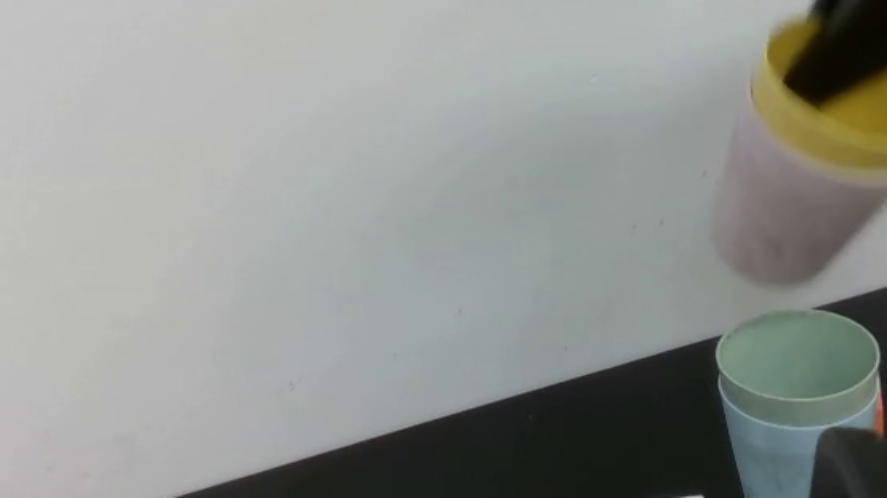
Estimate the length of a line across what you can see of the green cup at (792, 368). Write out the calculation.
Real size ≈ 7.8 cm
Edges: (719, 368), (876, 368)
Size in pixels = 876 − 719 = 157 px
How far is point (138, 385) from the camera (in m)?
0.611
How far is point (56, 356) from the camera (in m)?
0.587
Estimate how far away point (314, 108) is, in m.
0.566
